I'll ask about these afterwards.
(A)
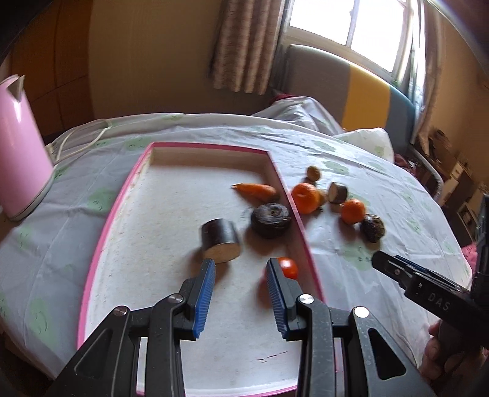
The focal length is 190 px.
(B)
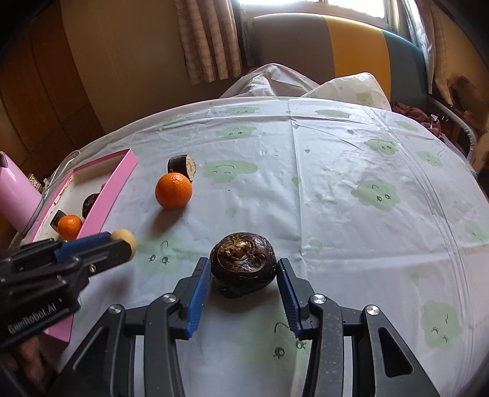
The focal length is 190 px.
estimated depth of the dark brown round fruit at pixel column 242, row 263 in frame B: 11.5 cm
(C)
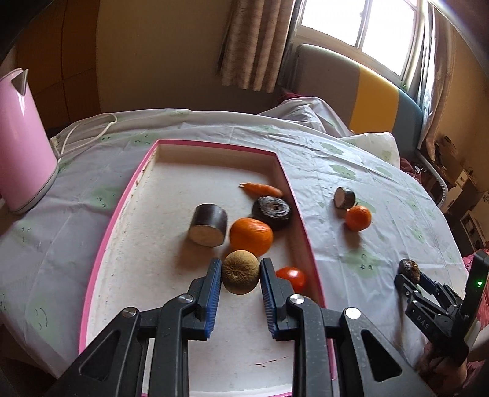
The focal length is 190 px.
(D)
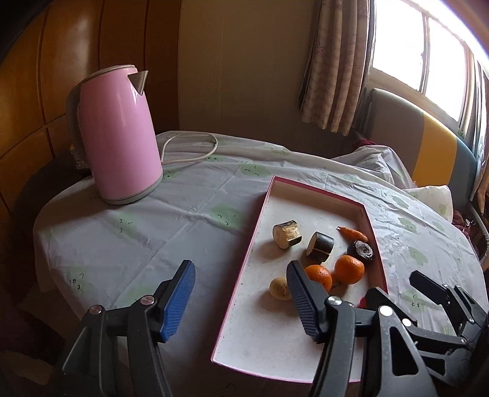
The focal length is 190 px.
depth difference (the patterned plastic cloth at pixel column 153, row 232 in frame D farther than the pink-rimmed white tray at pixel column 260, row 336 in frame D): 9.3 cm
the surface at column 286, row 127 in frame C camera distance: 42.3 cm
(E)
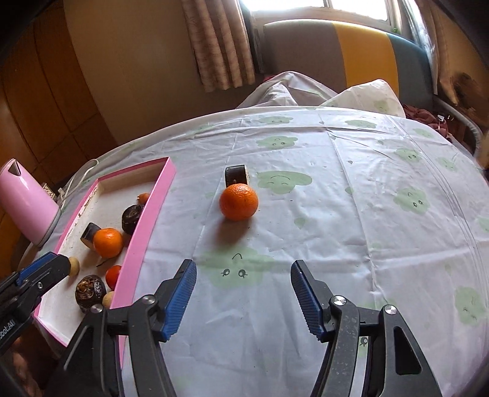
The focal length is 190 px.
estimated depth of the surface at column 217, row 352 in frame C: 11.8 cm
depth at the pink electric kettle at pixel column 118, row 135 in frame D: 22.8 cm
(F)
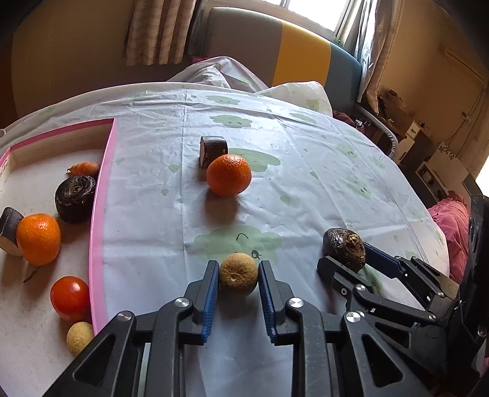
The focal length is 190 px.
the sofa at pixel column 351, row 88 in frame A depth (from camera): 80.0 cm
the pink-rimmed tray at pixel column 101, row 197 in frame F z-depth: 11.8 cm
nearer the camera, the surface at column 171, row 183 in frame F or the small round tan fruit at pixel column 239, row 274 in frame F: the small round tan fruit at pixel column 239, row 274 in frame F
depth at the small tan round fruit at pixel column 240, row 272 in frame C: 10.6 cm
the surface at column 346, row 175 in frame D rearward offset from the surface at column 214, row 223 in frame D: 15.8 cm
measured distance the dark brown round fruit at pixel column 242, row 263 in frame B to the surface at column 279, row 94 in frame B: 69.7 cm
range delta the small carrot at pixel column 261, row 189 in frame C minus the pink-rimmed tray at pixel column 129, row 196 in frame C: 5.7 cm
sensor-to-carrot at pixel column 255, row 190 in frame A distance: 23.6 cm
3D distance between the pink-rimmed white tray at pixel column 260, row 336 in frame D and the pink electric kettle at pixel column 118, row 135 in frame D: 33.0 cm
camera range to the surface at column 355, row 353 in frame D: 13.7 cm
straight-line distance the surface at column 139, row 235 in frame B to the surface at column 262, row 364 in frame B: 16.6 cm
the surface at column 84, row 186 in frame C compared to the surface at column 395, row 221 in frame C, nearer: the surface at column 84, row 186 in frame C
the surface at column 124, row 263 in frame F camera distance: 10.9 cm
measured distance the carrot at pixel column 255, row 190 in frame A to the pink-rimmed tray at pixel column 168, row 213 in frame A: 11.0 cm
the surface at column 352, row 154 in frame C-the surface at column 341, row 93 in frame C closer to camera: the surface at column 352, row 154 in frame C
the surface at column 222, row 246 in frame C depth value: 18.6 cm
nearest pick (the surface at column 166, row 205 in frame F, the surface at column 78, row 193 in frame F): the surface at column 78, row 193 in frame F
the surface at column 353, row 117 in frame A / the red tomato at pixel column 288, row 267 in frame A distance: 119.8 cm
